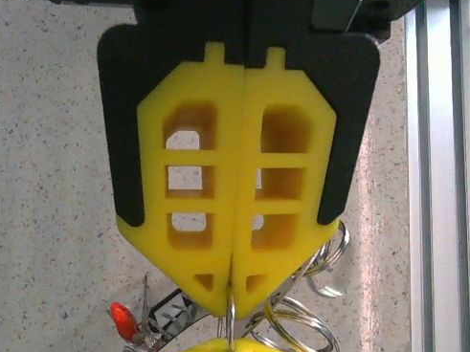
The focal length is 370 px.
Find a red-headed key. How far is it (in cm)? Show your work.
Position in the image: (121, 320)
Endpoints: (116, 302), (132, 340)
Apparent size = sqrt((132 - 116)^2 + (340 - 302)^2) = 41 px
True size ≈ 3.3 cm
Distance = focal length * true size / apparent size = 370 * 3.3 / 41 = 29.8 cm
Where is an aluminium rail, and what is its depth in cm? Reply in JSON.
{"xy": [465, 232], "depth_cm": 30.3}
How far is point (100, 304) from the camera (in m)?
0.307
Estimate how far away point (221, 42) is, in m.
0.066
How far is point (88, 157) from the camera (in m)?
0.321
